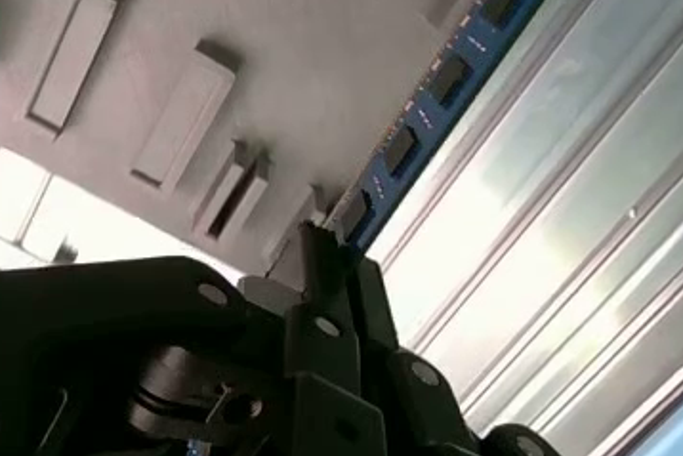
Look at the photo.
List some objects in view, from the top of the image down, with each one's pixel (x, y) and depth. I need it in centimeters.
- grey rectangular block: [199, 96], 27.6 cm
- grey rectangular block: [231, 199], 29.5 cm

